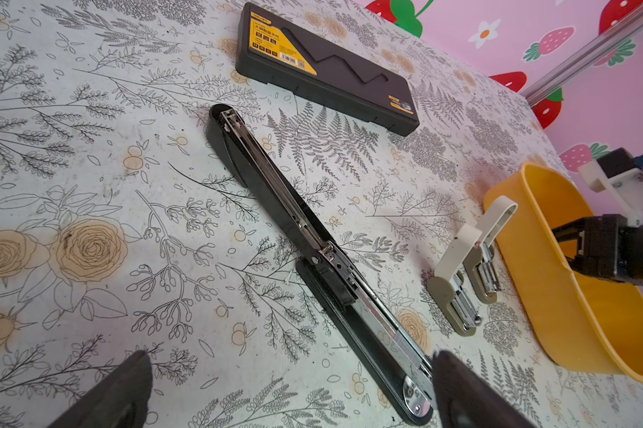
compared to the yellow plastic tray @ x=599, y=332, the yellow label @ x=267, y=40 is more to the left in this shot.
The yellow label is the target; the vertical direction the yellow plastic tray @ x=599, y=332 needs to travel in the image is up.
Carrying the black case @ x=353, y=86 to the yellow plastic tray @ x=599, y=332 means a horizontal move to the right in the frame.
Considering only the image's vertical axis, the way the yellow plastic tray @ x=599, y=332 lies from the black case @ x=353, y=86 is down.
